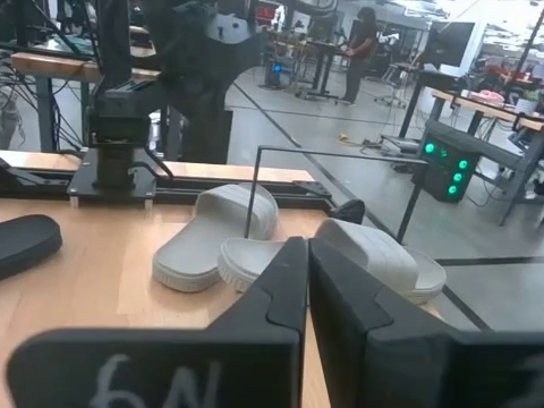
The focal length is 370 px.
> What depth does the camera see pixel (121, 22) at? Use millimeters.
Maybe 493 millimeters.
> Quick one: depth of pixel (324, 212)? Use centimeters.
67.6 centimeters or so.
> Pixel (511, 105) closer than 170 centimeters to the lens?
No.
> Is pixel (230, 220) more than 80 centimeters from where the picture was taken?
No.
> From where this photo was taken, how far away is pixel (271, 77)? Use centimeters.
Approximately 538.6 centimeters.
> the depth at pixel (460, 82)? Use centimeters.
Pixel (460, 82) sits about 347.0 centimeters away.
